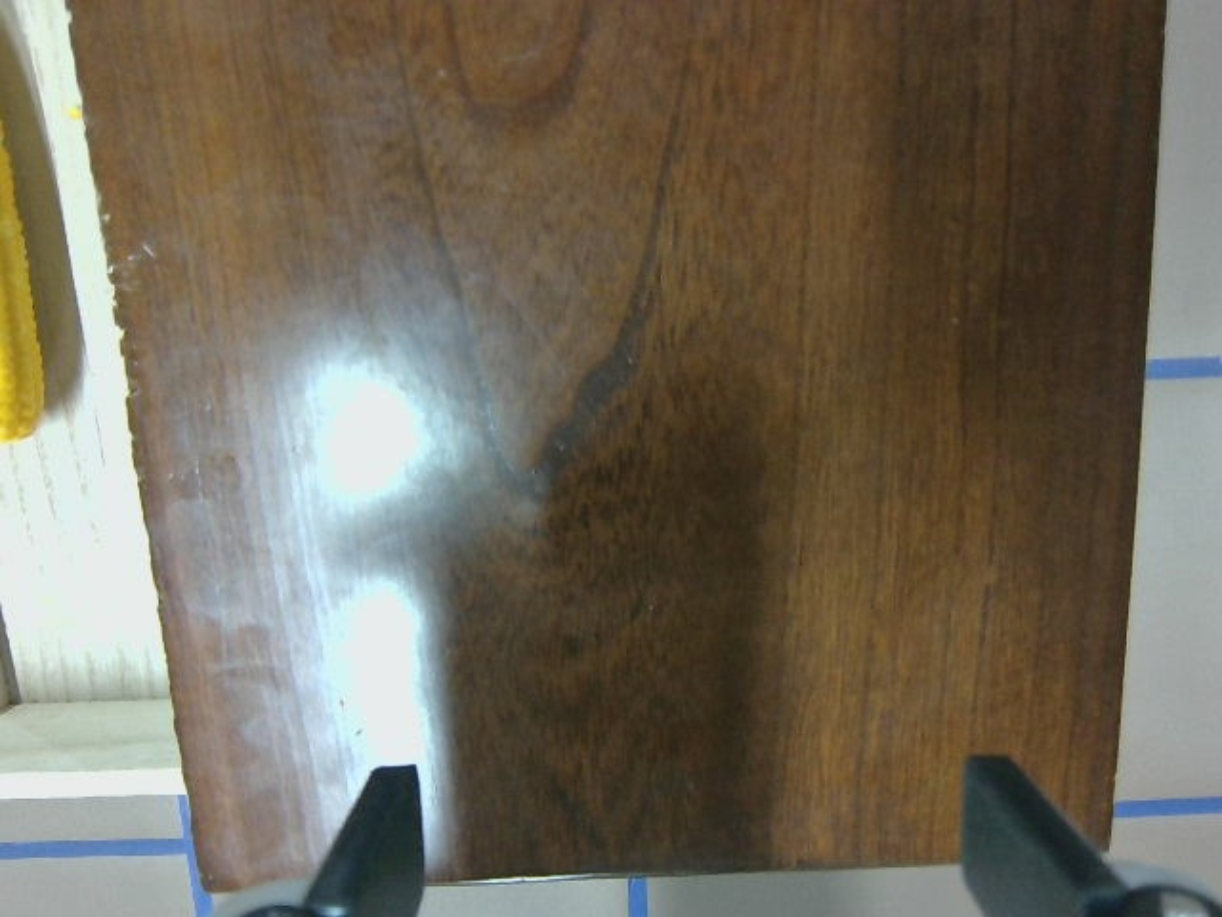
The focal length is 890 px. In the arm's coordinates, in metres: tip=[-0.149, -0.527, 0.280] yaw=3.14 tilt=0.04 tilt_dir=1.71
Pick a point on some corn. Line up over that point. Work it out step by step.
Corn: pixel (20, 339)
Spot straight below the gripper: (663, 632)
Gap right in the image ≈ -0.205 m
Gap up in the image ≈ 0.083 m
Image right, in the arm's axes = (cos(yaw), sin(yaw)) = (cos(3.14), sin(3.14)) = (-1.000, 0.002)
Image up, in the arm's axes = (-sin(yaw), cos(yaw)) = (-0.002, -1.000)
Move = gap right · image right + gap up · image up = -0.205 · (-1.000, 0.002) + 0.083 · (-0.002, -1.000) = (0.205, -0.083) m
Target = tip + move = (-0.149, -0.527) + (0.205, -0.083) = (0.056, -0.610) m
Distance to move = √(0.205² + (-0.083)²) = 0.221 m
Already lined up (within 0.02 m)? 0.221 ≥ 0.02, so no
